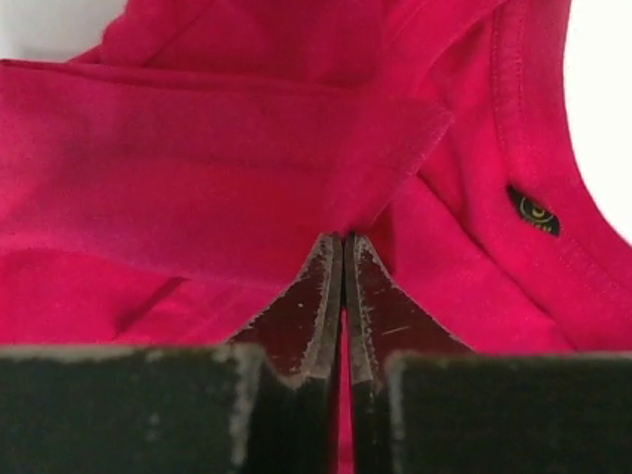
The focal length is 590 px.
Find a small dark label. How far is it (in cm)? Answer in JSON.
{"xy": [529, 210], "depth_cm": 21.0}
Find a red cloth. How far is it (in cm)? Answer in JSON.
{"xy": [334, 61], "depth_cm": 19.4}
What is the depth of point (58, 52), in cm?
23.6
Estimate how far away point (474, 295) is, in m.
0.223
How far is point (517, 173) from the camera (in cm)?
20.9
